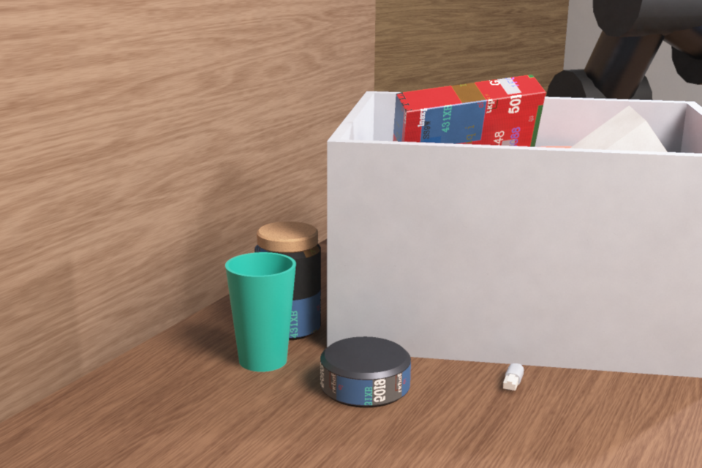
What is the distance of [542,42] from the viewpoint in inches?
192.04

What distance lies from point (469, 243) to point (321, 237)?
41.76 inches

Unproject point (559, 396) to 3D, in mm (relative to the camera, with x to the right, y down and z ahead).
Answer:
(194, 152, 825)

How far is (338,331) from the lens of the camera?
90.4cm

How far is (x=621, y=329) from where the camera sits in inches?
33.84

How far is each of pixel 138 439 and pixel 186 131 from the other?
0.771 m

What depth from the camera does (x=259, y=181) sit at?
5.418 feet

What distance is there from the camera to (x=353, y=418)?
0.784 meters

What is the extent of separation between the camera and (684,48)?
1.220 m

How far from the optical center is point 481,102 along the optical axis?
0.925 meters

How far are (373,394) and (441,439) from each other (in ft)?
0.251

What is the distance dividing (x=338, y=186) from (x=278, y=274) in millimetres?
104

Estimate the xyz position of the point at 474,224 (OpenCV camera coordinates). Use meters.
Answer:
(0.119, -0.009, 0.848)

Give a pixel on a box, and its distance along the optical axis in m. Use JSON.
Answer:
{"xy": [472, 113], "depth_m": 0.932}

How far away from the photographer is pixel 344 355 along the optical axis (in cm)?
82.3

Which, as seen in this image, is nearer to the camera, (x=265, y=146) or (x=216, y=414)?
(x=216, y=414)

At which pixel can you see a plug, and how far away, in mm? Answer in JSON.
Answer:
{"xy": [513, 376], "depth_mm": 834}

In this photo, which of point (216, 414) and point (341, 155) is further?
point (341, 155)

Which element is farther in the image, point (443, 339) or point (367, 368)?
point (443, 339)
